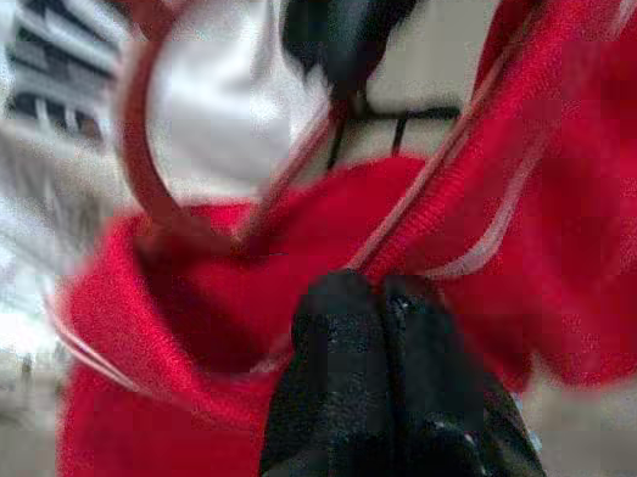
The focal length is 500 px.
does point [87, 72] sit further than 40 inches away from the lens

no

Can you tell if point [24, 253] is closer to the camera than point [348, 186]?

no

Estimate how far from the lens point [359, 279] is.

about 3.4 inches

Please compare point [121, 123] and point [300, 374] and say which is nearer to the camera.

point [300, 374]

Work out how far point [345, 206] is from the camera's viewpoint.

about 5.6 inches

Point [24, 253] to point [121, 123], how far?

about 12.4 inches

